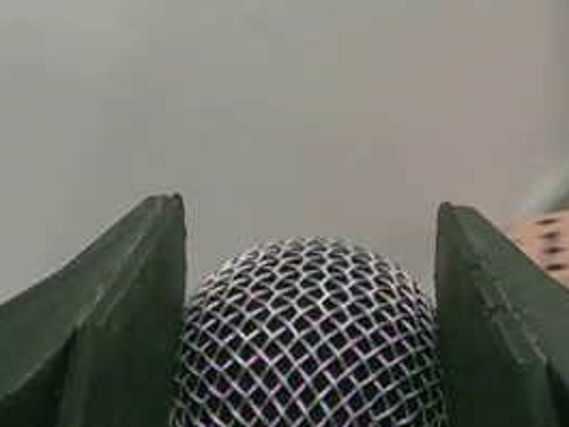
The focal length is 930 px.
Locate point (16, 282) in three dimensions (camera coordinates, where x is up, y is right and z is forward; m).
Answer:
(-0.047, -0.190, 0.676)

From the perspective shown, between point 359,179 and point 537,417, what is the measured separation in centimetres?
79.1

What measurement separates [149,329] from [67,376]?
3.6 centimetres

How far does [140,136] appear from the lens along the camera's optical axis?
27.88 inches

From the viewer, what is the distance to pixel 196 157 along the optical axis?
29.34 inches

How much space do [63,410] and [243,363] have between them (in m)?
0.055

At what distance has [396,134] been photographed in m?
0.883

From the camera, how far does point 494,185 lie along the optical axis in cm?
99.9

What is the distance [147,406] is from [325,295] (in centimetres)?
3.3

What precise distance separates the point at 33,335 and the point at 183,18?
63.6 centimetres

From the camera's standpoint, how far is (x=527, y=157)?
40.36 inches

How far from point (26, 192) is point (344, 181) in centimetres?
30.5

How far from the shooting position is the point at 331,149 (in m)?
0.834

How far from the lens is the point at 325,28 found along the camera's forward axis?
794 millimetres

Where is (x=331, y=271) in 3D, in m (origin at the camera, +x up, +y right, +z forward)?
(-0.009, 0.007, 0.145)

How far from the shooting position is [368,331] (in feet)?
0.454

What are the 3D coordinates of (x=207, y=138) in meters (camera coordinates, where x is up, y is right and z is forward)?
(0.062, -0.061, 0.748)

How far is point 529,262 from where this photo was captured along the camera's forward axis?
11.4cm
